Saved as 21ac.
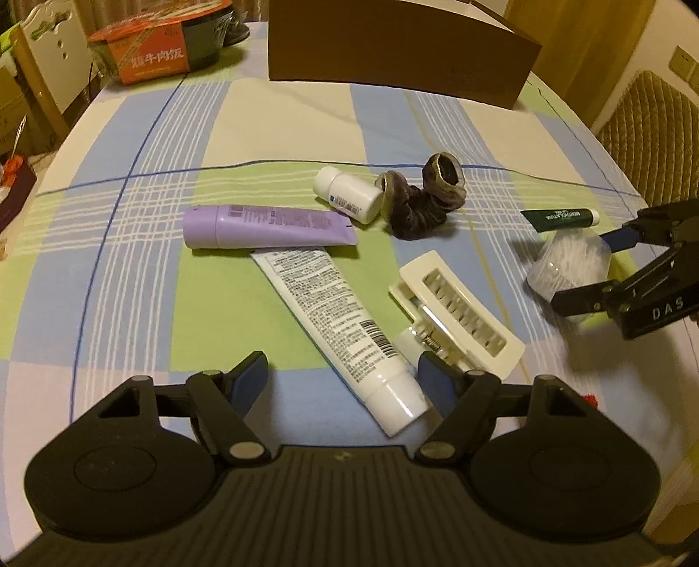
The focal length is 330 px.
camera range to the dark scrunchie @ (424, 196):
0.22 m.
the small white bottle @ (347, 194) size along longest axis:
0.05 m.
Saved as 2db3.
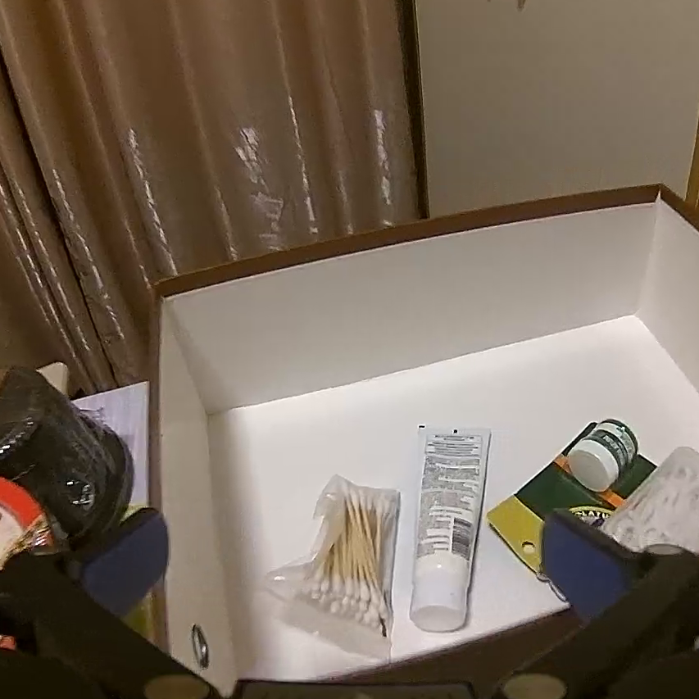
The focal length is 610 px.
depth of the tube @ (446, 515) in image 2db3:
0.32 m.
